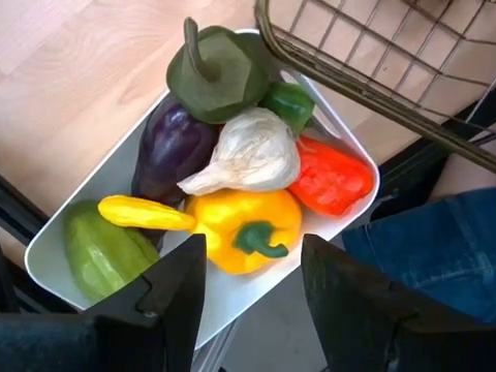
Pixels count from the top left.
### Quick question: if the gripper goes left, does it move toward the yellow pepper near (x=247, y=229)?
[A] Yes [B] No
[B]

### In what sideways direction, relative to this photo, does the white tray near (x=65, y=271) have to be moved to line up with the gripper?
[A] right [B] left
[A]

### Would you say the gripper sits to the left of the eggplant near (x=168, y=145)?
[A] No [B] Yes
[A]

